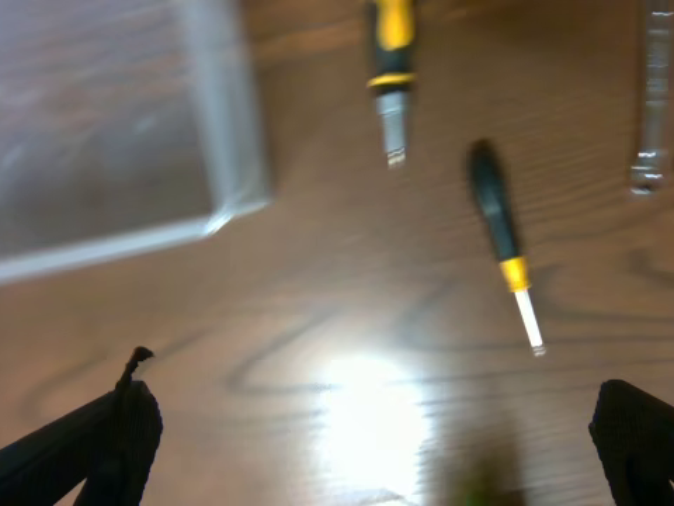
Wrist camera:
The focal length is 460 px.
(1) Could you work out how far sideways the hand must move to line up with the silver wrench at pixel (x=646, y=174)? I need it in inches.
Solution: right 7 inches
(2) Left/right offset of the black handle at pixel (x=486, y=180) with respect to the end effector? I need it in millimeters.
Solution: right 76 millimeters
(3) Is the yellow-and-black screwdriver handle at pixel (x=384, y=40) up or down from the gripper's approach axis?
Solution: up
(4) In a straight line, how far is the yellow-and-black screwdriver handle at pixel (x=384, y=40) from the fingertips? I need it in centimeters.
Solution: 26 centimeters
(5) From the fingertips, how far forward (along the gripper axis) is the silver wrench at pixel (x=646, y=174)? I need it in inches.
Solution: 9 inches
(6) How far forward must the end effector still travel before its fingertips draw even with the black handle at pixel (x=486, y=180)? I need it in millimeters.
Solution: 230 millimeters
